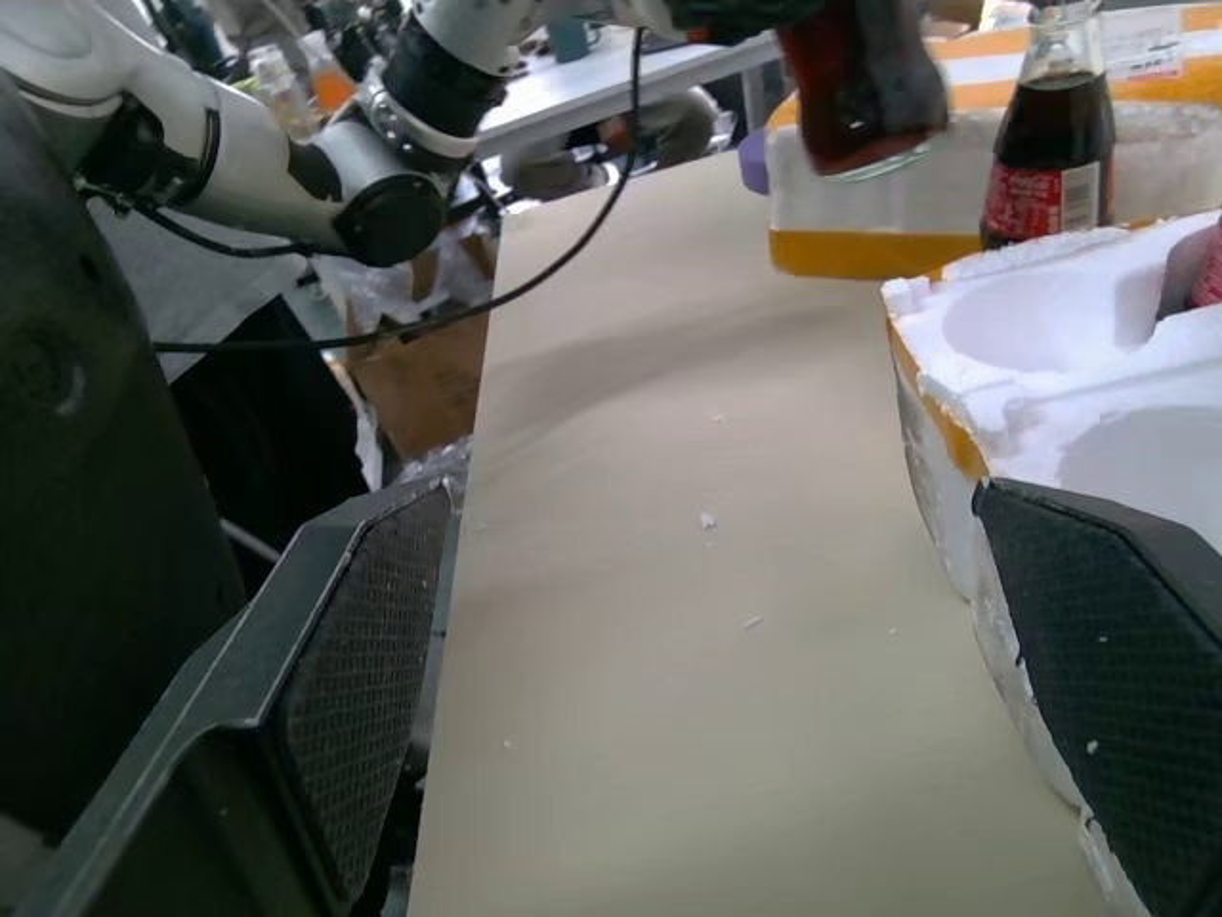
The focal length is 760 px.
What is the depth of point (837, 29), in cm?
28.4
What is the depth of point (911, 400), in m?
0.280
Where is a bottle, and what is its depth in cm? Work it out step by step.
Pixel: (1051, 182)
Edge pixels: (1004, 123), (1114, 126)
Apparent size = √((1114 - 1004)² + (126 - 123)²) = 110 px
True size ≈ 4.6 cm
Depth = focal length × true size / apparent size = 760 × 4.6 / 110 = 31.8 cm
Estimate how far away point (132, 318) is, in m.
0.288
